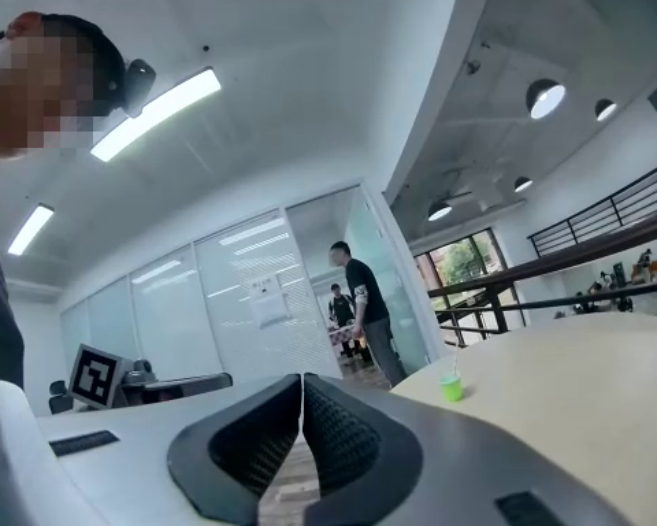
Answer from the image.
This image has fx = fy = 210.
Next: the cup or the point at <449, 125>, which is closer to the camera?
The cup.

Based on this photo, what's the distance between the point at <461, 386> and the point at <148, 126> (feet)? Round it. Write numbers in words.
Eight feet.

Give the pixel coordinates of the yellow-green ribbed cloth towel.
No yellow-green ribbed cloth towel visible.

